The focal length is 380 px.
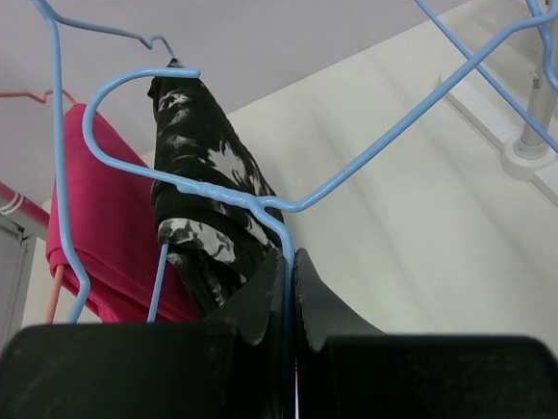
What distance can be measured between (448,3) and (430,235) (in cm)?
46.8

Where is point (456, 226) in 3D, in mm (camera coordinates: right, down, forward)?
(216, 21, 451)

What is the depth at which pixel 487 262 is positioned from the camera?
416 millimetres

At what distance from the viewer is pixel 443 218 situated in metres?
0.463

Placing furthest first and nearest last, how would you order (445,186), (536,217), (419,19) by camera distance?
(419,19), (445,186), (536,217)

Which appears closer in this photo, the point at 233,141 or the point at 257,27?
the point at 233,141

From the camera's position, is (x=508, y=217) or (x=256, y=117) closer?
(x=508, y=217)

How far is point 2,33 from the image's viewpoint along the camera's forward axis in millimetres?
532

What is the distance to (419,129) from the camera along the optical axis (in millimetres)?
550

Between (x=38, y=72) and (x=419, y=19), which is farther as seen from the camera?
(x=419, y=19)

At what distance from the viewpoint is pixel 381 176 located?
528 millimetres

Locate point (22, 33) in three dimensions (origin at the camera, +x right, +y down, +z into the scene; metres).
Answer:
(-0.366, -0.252, 0.538)

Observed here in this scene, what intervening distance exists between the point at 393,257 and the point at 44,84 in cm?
59.0

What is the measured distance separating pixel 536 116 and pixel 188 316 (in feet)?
1.359

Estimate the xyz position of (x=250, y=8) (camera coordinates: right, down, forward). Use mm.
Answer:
(-45, -316, 587)

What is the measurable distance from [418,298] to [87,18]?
23.20 inches

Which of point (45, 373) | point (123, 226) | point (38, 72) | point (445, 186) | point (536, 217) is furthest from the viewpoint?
point (38, 72)

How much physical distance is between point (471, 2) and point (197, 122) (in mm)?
623

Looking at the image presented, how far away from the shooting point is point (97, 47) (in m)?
0.576

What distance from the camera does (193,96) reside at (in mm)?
344

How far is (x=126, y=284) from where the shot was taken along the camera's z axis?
30.1 cm

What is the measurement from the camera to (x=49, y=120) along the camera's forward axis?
64.3cm

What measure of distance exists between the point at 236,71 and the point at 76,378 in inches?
26.88
